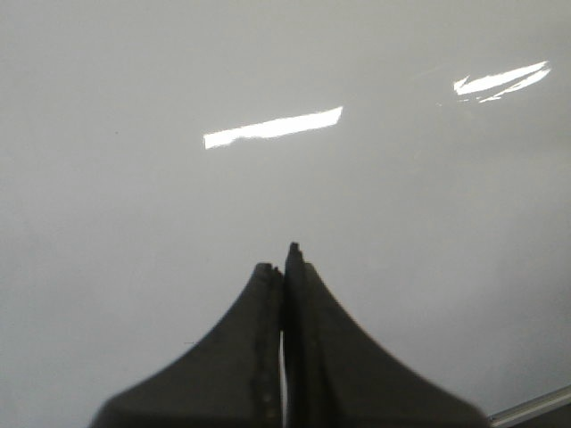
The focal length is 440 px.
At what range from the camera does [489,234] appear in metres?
0.422

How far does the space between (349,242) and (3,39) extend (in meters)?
0.324

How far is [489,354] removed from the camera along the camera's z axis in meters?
0.424

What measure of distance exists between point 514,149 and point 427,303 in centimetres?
17.1

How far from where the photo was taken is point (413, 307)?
40.9cm

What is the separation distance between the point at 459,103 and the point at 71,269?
0.372 metres

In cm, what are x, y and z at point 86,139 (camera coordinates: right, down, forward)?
(-16.0, -4.4, 35.4)

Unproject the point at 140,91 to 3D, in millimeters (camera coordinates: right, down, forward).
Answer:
(-120, -84, 361)

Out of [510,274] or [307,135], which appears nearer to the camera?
[307,135]

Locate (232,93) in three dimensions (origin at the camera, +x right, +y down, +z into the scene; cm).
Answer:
(-4.6, -8.7, 37.6)

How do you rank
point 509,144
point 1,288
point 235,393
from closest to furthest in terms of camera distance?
point 235,393 < point 1,288 < point 509,144

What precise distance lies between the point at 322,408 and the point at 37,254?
0.345 metres

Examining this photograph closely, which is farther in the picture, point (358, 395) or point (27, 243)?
point (27, 243)

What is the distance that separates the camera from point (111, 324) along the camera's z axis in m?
0.357

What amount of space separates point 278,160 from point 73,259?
0.186 meters

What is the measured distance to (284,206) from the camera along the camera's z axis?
38.6 cm

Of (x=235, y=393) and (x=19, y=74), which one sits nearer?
(x=235, y=393)

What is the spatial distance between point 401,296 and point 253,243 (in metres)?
0.146

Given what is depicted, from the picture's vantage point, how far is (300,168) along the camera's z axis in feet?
1.276

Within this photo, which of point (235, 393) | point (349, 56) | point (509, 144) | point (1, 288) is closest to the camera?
point (235, 393)

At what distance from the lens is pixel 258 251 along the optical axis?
1.253 ft

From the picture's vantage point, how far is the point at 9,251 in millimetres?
343

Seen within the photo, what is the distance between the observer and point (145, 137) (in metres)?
0.362
